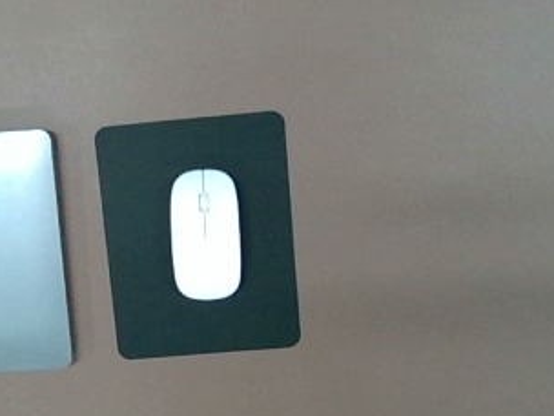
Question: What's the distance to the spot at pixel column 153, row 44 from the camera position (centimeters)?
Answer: Around 59.6 cm

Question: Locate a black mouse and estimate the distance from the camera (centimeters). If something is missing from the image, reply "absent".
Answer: absent

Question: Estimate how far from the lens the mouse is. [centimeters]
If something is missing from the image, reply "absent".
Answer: Around 61.1 cm

